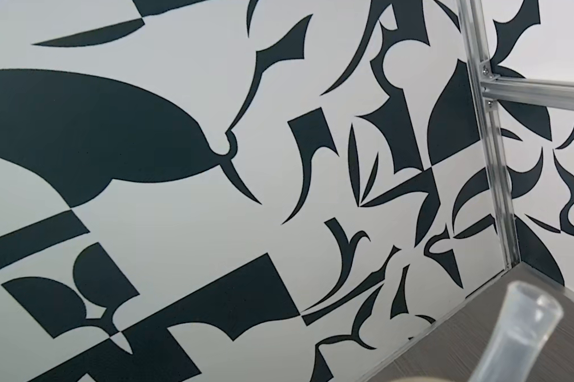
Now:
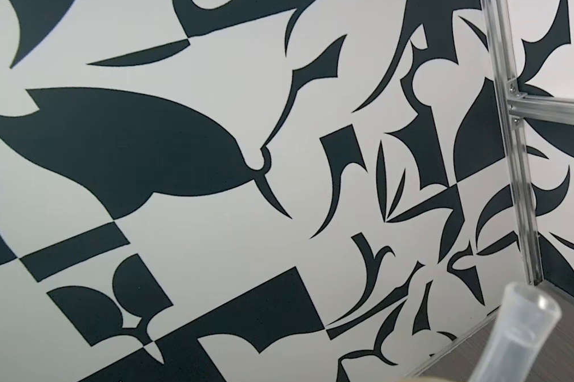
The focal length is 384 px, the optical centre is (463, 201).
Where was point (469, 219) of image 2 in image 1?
[445, 203]
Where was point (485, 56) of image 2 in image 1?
[457, 37]
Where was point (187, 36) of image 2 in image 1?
[141, 15]
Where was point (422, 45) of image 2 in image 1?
[392, 26]
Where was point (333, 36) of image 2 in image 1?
[298, 16]
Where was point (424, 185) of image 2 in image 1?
[397, 169]
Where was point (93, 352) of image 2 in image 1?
[56, 344]
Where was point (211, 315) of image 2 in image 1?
[180, 303]
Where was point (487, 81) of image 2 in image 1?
[460, 62]
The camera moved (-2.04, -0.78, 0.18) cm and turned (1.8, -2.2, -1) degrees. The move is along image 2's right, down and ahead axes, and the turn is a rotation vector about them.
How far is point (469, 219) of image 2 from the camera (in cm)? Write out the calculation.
In image 1: (445, 203)
Lens distortion: small
Corrected for the turn = (445, 203) rotated by (-1.8, 2.2, 1) degrees = (460, 215)
Disparity in x = 460 - 469 = -9 px, too small to triangulate
Estimated depth ≈ 81.1 cm
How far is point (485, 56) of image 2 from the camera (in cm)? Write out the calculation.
In image 1: (457, 37)
Lens distortion: small, but non-square pixels can throw off triangulation
Estimated depth ≈ 72.5 cm
